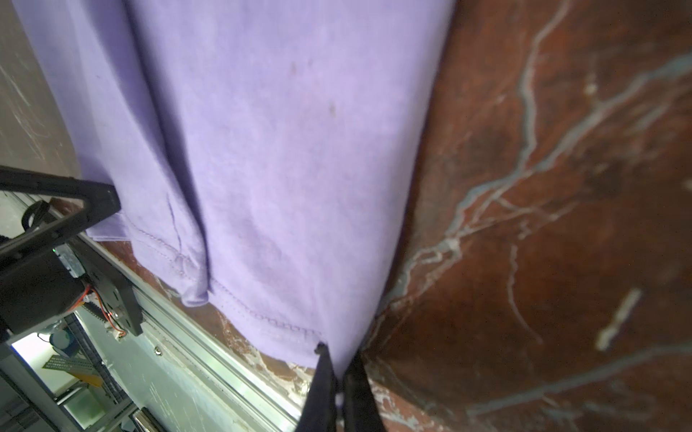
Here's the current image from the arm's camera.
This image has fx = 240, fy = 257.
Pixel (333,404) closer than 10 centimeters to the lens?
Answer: Yes.
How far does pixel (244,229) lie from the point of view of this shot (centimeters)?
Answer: Close to 8.8 centimeters.
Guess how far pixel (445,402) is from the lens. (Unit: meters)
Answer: Estimated at 0.080 meters.
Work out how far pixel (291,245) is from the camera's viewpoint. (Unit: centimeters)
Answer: Roughly 8.1 centimeters.
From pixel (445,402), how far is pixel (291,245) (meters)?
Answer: That's roughly 0.070 meters.
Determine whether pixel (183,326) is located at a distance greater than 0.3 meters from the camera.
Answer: No.
